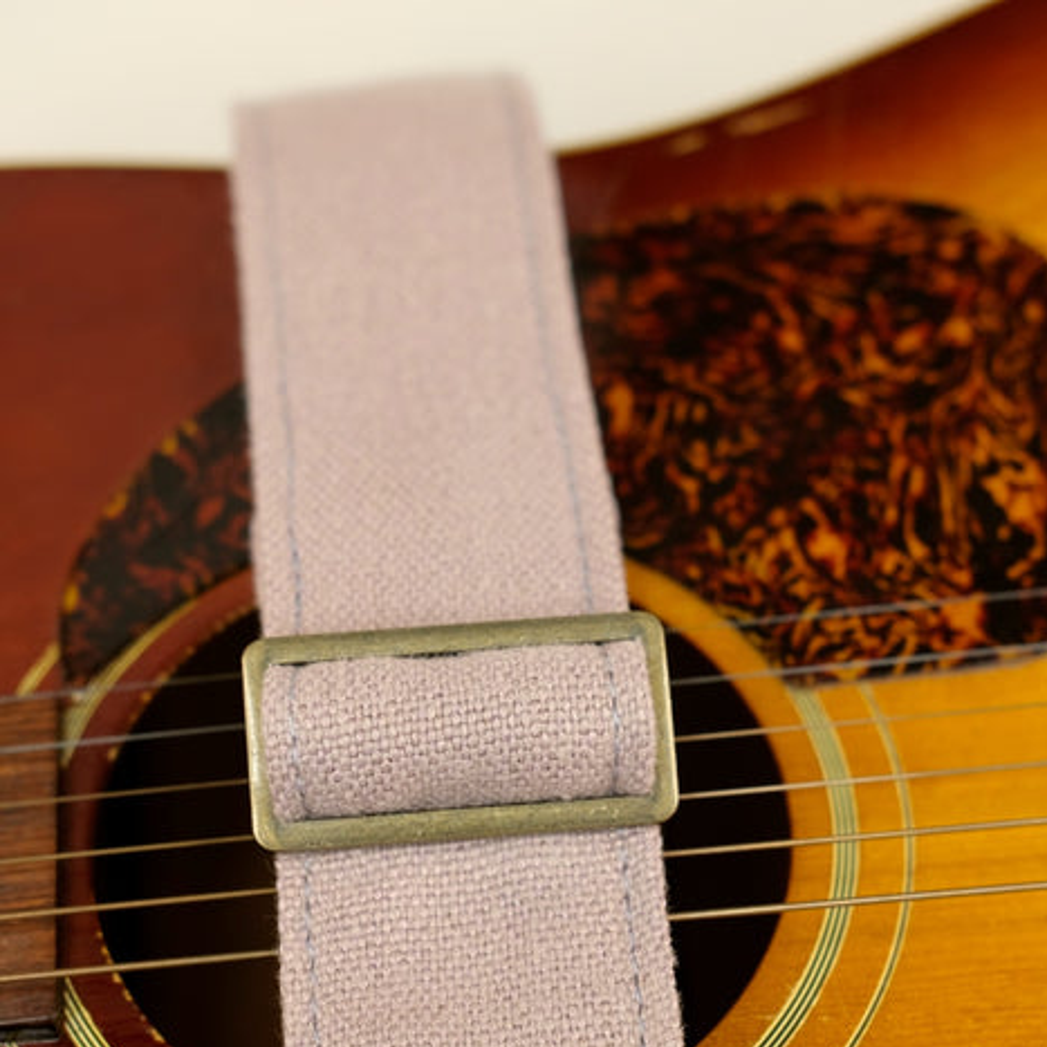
I'd like the distance from the camera to the rectangular buckle at pixel (476, 814). Measure in centimeters.
Answer: 28.0 cm.
How far does the tortoiseshell pickguard at pixel (781, 442) lie from the point of view of this shot, in centimeters?
Answer: 32.1 cm.
Measure how far the tortoiseshell pickguard at pixel (781, 442) and the woven fabric strap at pixel (431, 536) are from each other. Measure in centimeters.
Answer: 5.9 cm.
So how far away from us is the woven fabric strap at pixel (431, 536) in this picture, in centimeters?
Answer: 30.1 cm.
So how far away from us is the surface at (63, 458) in this picture, in centimeters?
Answer: 31.8 cm.
depth from camera for the sound hole
Measure in centimeters.
Answer: 29.1 cm.
